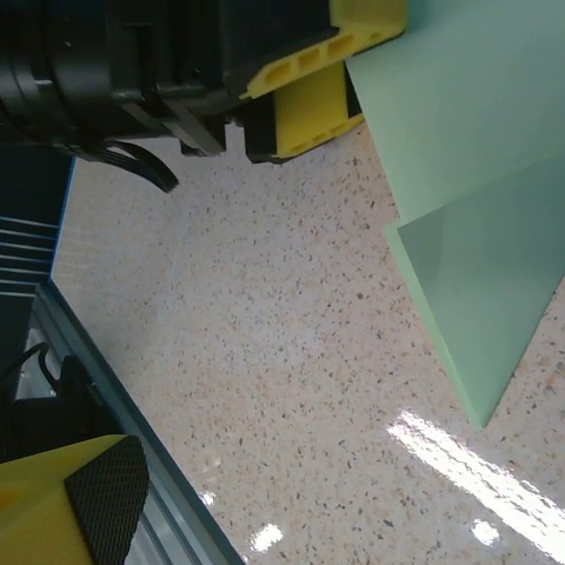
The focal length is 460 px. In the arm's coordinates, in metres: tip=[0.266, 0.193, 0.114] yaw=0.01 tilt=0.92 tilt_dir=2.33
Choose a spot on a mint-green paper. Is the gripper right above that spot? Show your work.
Mint-green paper: at (504, 111)
Where the gripper would land: (551, 411)
Error right in the image ~ 0.000 m
Error up in the image ~ 0.112 m
Image right, in the arm's axes = (cos(yaw), sin(yaw)) = (cos(0.01), sin(0.01)) = (1.000, 0.010)
Image up, in the arm's axes = (-sin(yaw), cos(yaw)) = (-0.010, 1.000)
Move = error right * image right + error up * image up = 0.000 * (1.000, 0.010) + 0.112 * (-0.010, 1.000) = (-0.001, 0.112) m
New position = tip + move = (0.266, 0.193) + (-0.001, 0.112) = (0.265, 0.305) m
Length of the move = sqrt((-0.001)**2 + 0.112**2) = 0.112 m
Lined up (within 0.02 m)? 0.112 >= 0.02, so no
